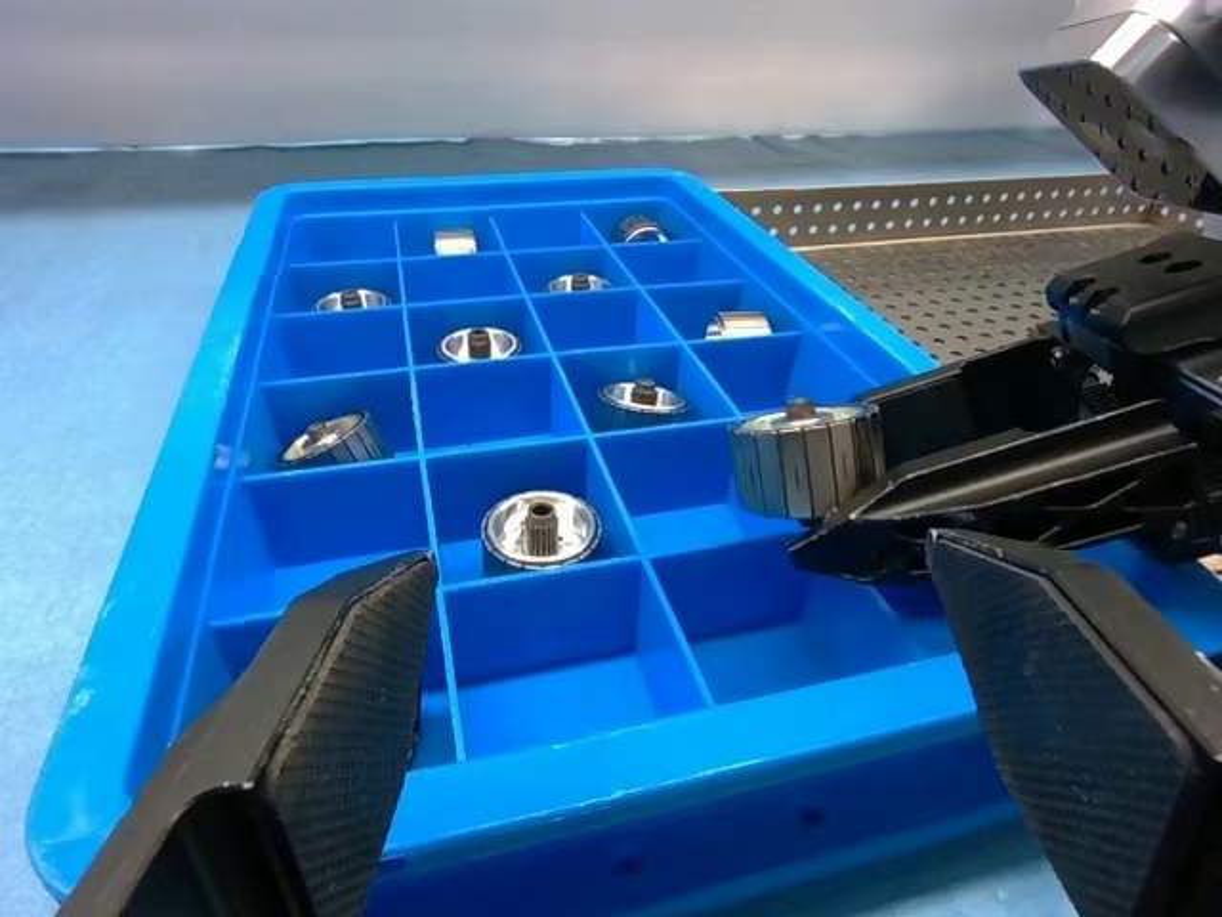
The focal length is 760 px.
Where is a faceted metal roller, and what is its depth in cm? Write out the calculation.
Location: (804, 457)
Endpoints: (734, 459), (883, 459)
Span in the image = 883 - 734 = 149 px
Physical span ~ 3.7 cm
Depth = focal length * physical span / span in the image = 760 * 3.7 / 149 = 18.9 cm
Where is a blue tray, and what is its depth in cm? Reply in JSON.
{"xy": [663, 730], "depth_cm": 12.4}
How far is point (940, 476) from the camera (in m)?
0.161
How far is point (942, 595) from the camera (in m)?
0.104
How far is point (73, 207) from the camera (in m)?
0.491
